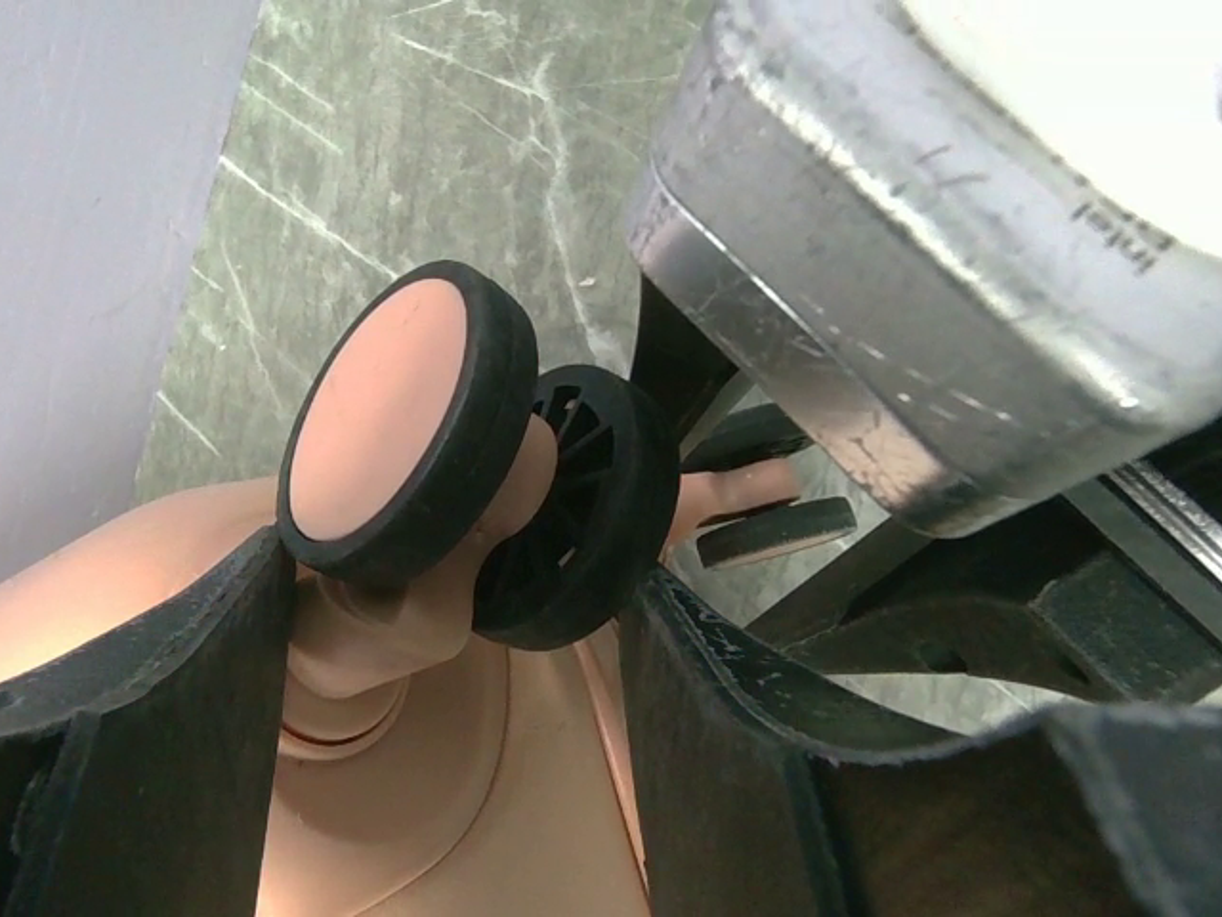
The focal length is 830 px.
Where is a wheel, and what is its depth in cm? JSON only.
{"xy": [560, 574], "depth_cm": 13.4}
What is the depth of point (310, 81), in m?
0.476
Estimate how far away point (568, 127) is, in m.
0.410
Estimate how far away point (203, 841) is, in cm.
8.6
